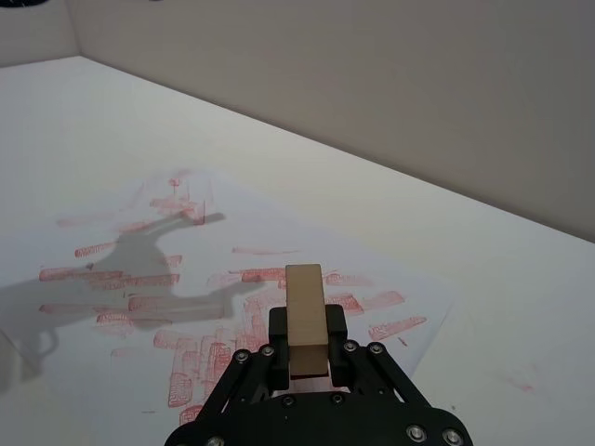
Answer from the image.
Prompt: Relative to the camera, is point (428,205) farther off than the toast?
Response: I don't see any toast in this image.

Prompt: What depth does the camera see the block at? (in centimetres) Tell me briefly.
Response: Its depth is about 15.8 centimeters.

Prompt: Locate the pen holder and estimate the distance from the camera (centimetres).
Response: I'd need a view that shows the pen holder, and this one doesn't.

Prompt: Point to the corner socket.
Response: The camera can't see the corner socket from here.

